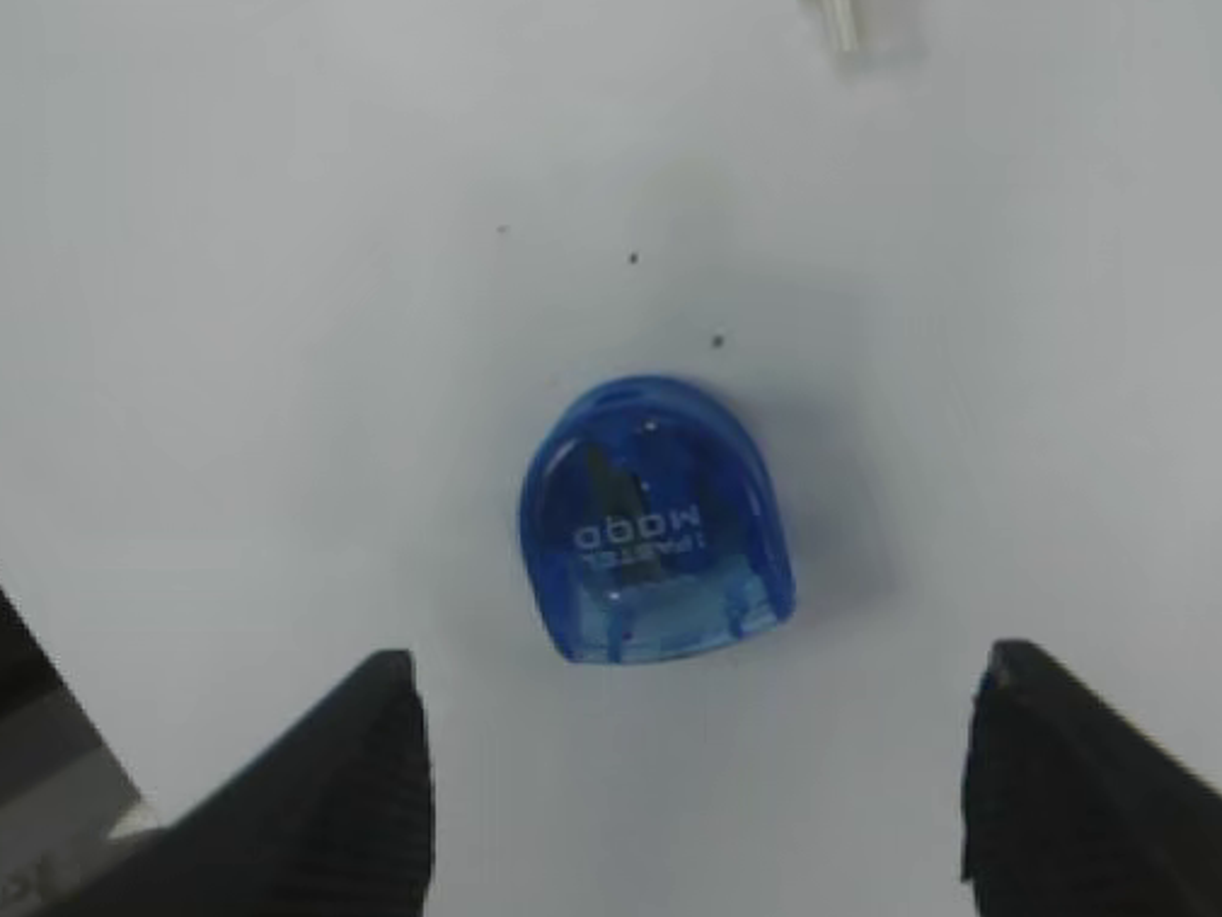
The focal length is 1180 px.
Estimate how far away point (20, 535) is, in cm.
19.1
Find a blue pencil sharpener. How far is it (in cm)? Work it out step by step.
Pixel: (654, 521)
Edge pixels: (520, 551), (774, 488)
Size in the image = sqrt((774 - 520)^2 + (551 - 488)^2) = 262 px
Physical size ≈ 3.7 cm
Depth = focal length * physical size / size in the image = 1180 * 3.7 / 262 = 16.7 cm
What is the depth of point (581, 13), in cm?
16.6
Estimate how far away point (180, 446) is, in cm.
18.6
